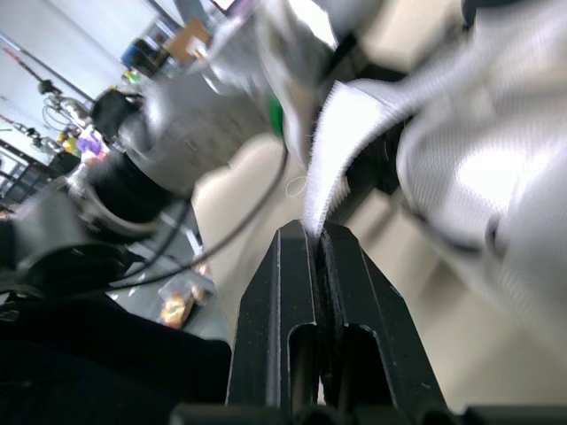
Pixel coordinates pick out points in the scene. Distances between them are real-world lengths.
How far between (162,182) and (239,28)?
0.101m

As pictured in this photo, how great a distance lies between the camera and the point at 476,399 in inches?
5.16

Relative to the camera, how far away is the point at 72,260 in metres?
0.229

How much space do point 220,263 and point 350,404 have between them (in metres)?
0.256

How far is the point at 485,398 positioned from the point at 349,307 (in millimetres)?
107

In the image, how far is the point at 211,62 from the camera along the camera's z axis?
190 millimetres

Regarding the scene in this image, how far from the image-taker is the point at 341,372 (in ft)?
0.205

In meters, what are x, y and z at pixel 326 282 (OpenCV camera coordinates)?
(0.009, 0.014, 0.071)

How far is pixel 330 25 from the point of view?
0.099m

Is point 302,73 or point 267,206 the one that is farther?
point 267,206

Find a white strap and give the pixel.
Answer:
(332, 150)

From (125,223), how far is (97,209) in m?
0.019

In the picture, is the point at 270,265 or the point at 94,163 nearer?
the point at 270,265

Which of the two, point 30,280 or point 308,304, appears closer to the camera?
point 308,304

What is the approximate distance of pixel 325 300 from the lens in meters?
0.069

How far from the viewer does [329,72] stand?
0.123 m

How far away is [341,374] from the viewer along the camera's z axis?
0.063 metres

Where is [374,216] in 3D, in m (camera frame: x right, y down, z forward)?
(0.056, 0.002, 0.217)
